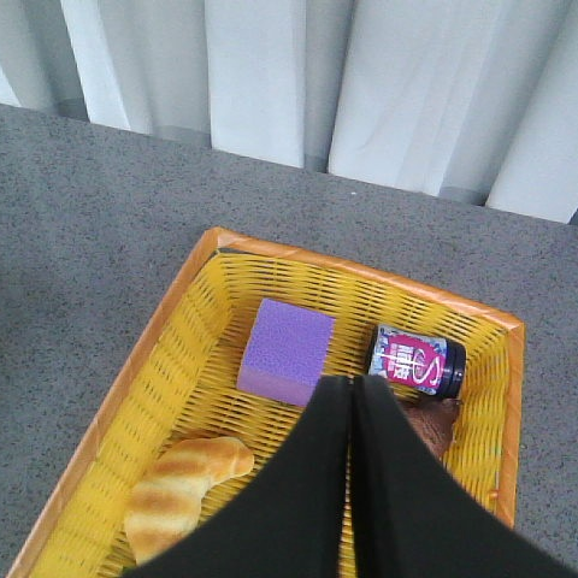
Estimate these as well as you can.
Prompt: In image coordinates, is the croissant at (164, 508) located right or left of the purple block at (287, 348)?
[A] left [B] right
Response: [A] left

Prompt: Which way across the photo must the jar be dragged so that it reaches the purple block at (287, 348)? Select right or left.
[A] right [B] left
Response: [B] left

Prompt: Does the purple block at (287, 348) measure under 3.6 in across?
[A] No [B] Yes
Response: [B] Yes

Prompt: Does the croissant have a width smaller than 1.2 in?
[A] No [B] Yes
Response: [A] No

